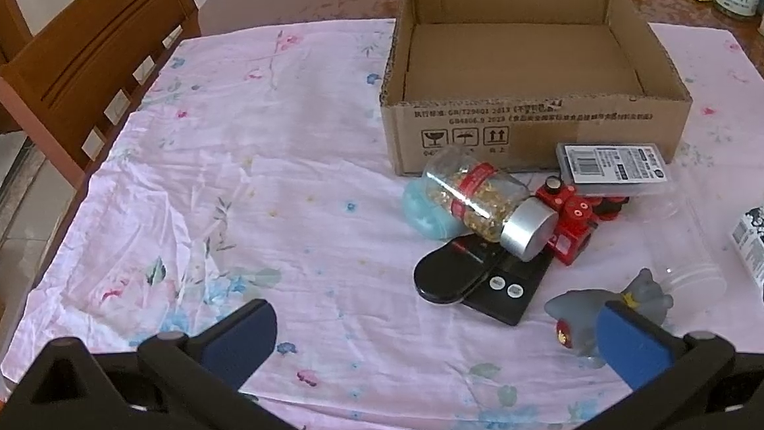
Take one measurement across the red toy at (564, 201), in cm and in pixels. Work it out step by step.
True size ≈ 4.7 cm
Edges: (544, 183), (593, 229)
Size in pixels = √((593 - 544)² + (229 - 183)²) = 67 px
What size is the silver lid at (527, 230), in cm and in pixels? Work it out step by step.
True size ≈ 3.8 cm
Edges: (510, 253), (546, 205)
Size in pixels = √((546 - 510)² + (253 - 205)²) = 60 px
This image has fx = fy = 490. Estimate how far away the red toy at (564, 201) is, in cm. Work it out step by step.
Distance from the camera = focal length · true size / size in pixels = 490 · 4.7 / 67 = 34.4 cm
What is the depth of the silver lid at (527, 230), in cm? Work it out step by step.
Distance from the camera = focal length · true size / size in pixels = 490 · 3.8 / 60 = 31.0 cm
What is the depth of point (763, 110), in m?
0.462
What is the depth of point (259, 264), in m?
0.357
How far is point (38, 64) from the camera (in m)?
0.429
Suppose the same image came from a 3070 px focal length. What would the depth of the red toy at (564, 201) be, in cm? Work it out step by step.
Distance from the camera = focal length · true size / size in pixels = 3070 · 4.7 / 67 = 215.4 cm
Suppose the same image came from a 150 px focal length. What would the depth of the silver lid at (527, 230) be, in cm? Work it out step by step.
Distance from the camera = focal length · true size / size in pixels = 150 · 3.8 / 60 = 9.5 cm
